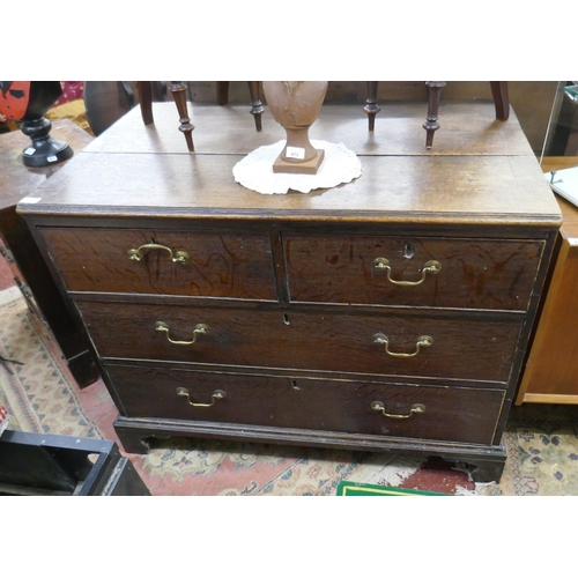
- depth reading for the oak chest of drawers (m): 1.49
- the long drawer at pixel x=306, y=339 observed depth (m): 1.59
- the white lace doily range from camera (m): 1.47
